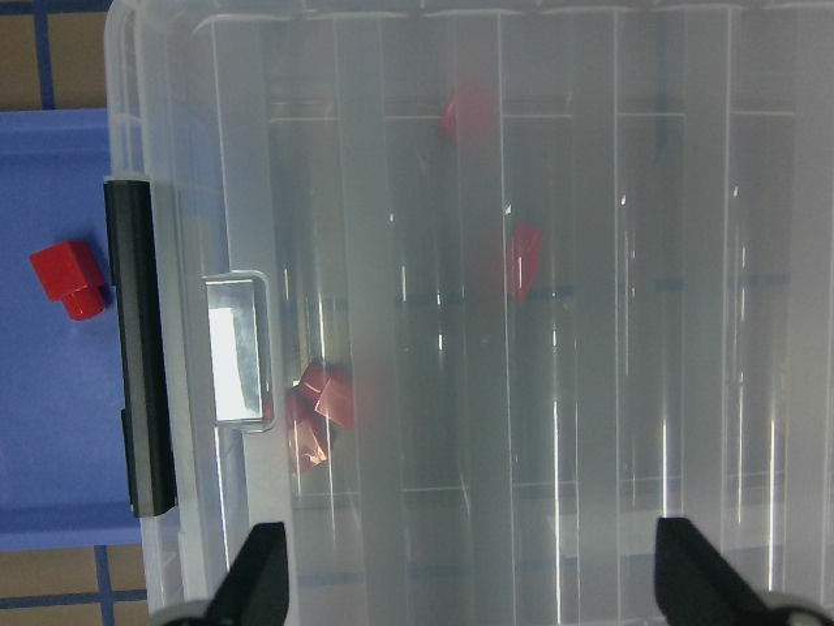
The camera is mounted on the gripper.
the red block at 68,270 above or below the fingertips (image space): above
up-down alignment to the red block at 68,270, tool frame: 5.8 centimeters up
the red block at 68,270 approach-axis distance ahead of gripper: 29.4 centimeters
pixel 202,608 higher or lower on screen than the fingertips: lower
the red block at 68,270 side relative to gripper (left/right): left
